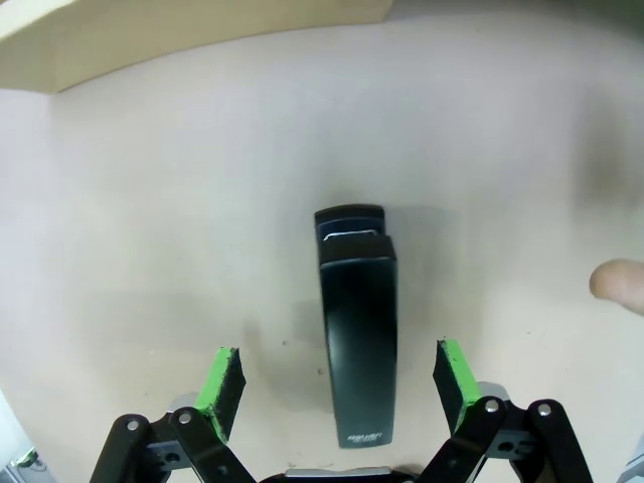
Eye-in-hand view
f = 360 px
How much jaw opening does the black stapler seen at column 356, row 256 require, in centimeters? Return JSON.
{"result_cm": 2.6}
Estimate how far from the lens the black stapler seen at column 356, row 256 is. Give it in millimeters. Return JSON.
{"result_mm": 125}
